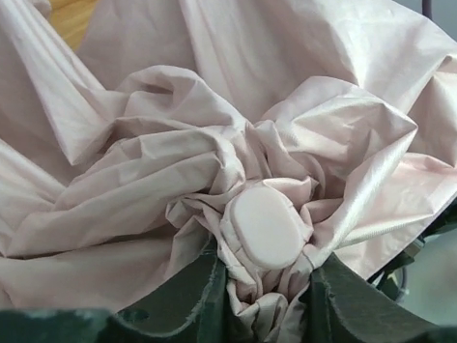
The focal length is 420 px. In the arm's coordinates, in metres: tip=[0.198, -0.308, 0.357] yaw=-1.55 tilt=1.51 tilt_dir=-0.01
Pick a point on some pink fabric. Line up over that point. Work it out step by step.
Pink fabric: pixel (252, 78)
Spot straight below the gripper: (269, 233)
Gap right in the image ≈ -0.017 m
Gap up in the image ≈ 0.054 m
Image right, in the arm's axes = (cos(yaw), sin(yaw)) = (cos(-1.55), sin(-1.55)) = (0.021, -1.000)
Image up, in the arm's axes = (-sin(yaw), cos(yaw)) = (1.000, 0.021)
Move = gap right × image right + gap up × image up = -0.017 × (0.021, -1.000) + 0.054 × (1.000, 0.021) = (0.054, 0.018) m
Target = tip + move = (0.198, -0.308) + (0.054, 0.018) = (0.252, -0.290) m
Distance to move = √(0.054² + 0.018²) = 0.057 m
Lined up to begin with (within 0.02 m)? 0.057 ≥ 0.02, so no
